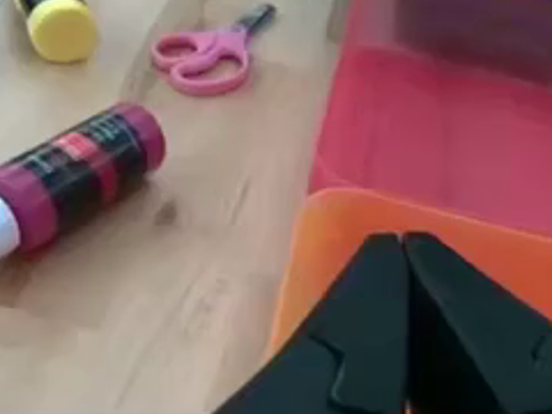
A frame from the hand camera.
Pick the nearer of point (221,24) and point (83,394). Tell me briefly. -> Looks like point (83,394).
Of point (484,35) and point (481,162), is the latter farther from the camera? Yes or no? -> no
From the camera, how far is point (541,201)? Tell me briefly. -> Around 37.7 cm.
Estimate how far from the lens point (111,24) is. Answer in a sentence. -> I'd estimate 44.2 cm.
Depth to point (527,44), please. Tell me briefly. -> Maybe 46.8 cm.
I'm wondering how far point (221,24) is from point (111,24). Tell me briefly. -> Estimated: 6.9 cm.
